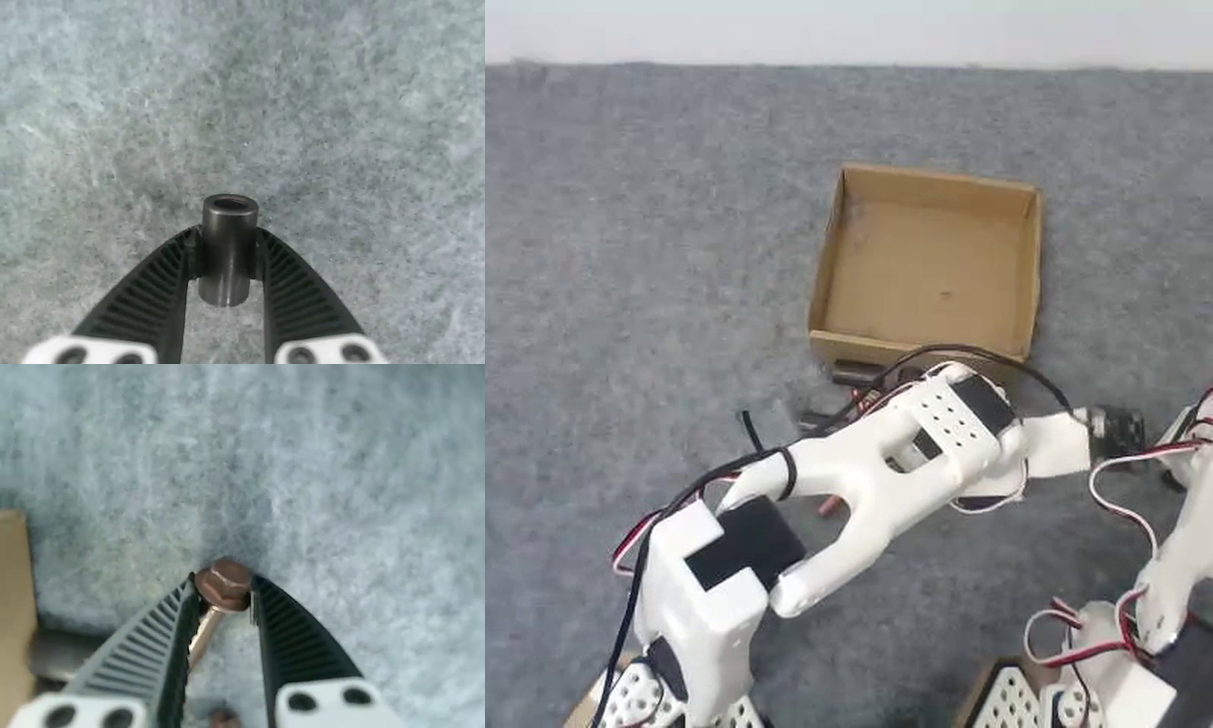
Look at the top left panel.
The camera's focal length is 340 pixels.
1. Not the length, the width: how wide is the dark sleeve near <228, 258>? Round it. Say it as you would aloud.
Two centimetres.
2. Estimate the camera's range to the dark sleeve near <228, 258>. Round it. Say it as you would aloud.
Eleven centimetres.
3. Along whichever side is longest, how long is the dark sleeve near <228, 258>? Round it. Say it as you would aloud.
Four centimetres.
